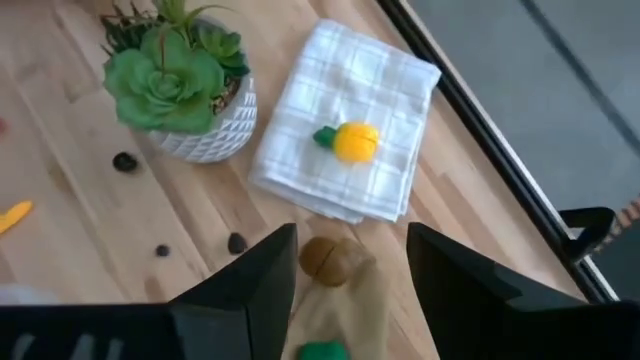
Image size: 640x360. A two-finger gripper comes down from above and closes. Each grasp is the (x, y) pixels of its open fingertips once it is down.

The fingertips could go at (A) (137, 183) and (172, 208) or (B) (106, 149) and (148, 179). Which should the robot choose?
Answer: B

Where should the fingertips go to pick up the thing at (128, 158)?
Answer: [[117, 179], [137, 149]]

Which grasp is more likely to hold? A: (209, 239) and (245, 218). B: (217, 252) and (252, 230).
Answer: B

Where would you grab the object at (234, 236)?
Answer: [[232, 262], [237, 223]]

